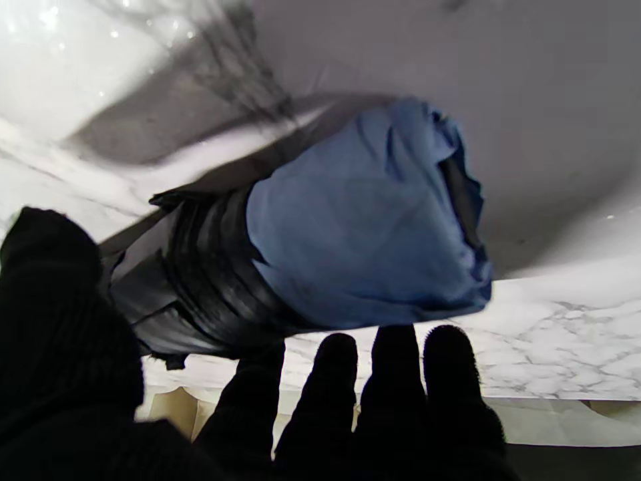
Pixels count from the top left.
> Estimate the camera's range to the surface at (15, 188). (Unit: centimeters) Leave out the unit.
12
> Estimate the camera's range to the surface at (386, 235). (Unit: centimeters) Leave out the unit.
8
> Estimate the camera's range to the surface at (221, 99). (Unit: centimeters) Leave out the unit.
9
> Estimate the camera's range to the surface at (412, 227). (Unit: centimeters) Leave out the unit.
8
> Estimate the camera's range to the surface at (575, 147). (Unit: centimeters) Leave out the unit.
9
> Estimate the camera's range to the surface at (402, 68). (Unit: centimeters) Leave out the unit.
8
